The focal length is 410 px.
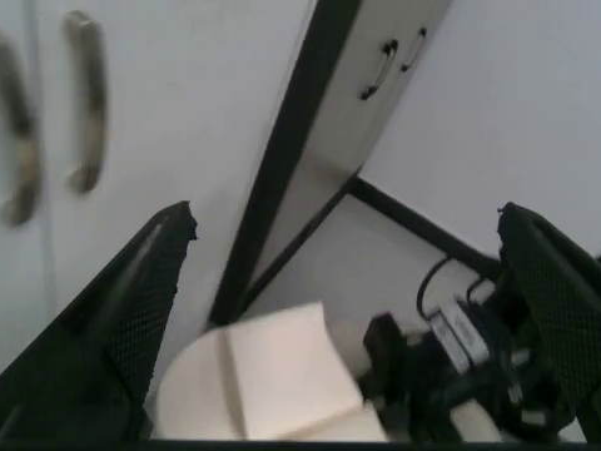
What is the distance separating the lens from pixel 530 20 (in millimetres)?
942

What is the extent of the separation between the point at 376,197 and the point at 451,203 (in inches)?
9.13

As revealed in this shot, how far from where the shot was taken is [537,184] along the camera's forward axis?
3.640 feet

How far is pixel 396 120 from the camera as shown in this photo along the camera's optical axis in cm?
118.5

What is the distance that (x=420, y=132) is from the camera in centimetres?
117.3

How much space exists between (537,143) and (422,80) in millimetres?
348

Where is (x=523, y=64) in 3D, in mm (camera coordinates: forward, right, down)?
(989, 552, -398)

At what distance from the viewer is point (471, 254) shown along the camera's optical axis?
1249mm

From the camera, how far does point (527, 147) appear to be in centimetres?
107.5

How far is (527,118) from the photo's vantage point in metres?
1.043

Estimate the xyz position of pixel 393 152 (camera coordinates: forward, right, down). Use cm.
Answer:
(123.5, 28.3, -22.3)

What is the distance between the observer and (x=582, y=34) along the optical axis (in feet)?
3.003

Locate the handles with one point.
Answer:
(85,120)

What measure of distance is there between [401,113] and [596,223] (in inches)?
24.51

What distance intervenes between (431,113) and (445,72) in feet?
0.374
